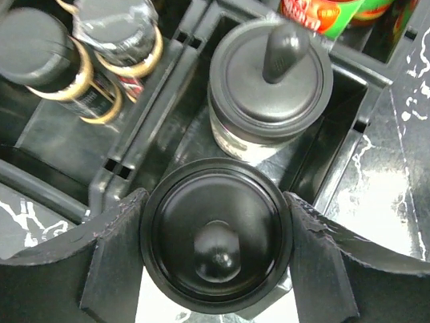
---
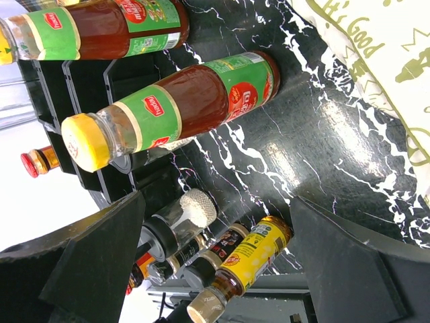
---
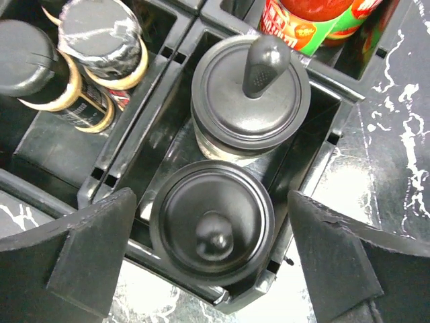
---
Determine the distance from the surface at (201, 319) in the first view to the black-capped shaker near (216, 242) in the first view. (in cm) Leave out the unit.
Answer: 18.4
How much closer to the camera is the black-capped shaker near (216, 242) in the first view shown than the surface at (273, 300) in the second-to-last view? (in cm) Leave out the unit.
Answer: 32.5
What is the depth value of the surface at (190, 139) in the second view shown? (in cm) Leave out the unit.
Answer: 38.0
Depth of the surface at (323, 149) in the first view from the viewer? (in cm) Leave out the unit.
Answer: 21.9
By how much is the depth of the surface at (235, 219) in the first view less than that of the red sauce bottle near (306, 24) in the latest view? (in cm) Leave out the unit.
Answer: 4.6
